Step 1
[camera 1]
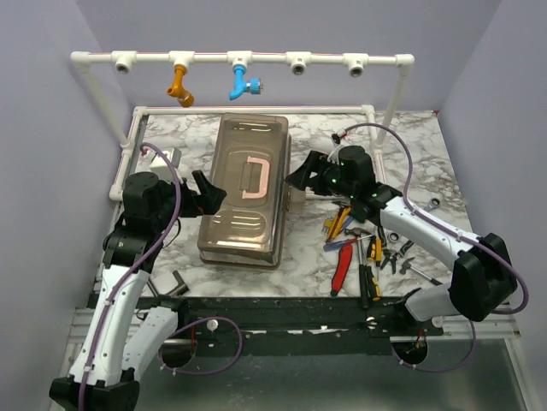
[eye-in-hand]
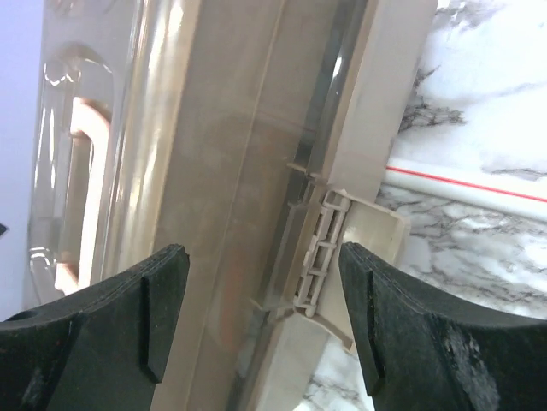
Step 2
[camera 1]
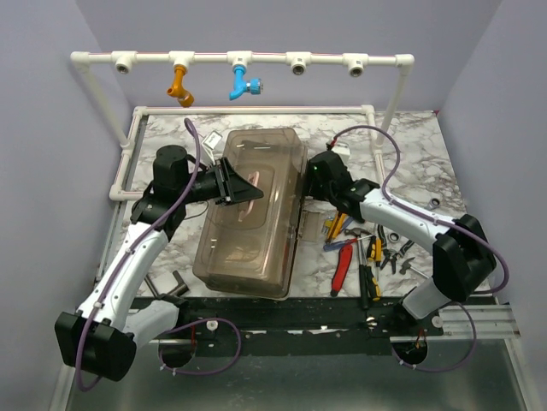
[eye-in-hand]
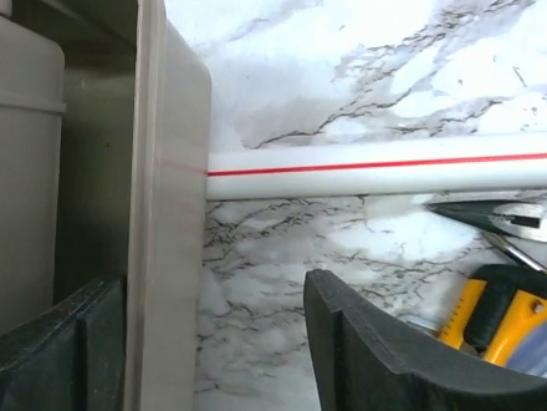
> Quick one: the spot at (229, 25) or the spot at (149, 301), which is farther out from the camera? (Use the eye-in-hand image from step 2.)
The spot at (229, 25)
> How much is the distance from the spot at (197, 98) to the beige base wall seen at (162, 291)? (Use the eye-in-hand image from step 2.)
Approx. 0.093 meters
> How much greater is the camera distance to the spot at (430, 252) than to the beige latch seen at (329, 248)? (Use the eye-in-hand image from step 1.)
Approx. 0.070 meters
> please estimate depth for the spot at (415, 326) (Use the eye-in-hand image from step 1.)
Approx. 0.068 meters
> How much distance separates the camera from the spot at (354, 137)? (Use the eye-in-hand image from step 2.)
Approx. 0.256 meters
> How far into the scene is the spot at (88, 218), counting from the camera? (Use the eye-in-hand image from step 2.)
Approx. 0.258 meters
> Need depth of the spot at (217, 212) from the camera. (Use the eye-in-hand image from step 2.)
Approx. 0.269 meters
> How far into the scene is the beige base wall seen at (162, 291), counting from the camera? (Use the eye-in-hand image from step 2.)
Approx. 0.160 meters
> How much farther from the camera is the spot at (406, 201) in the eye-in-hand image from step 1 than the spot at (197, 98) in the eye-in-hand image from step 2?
0.084 meters
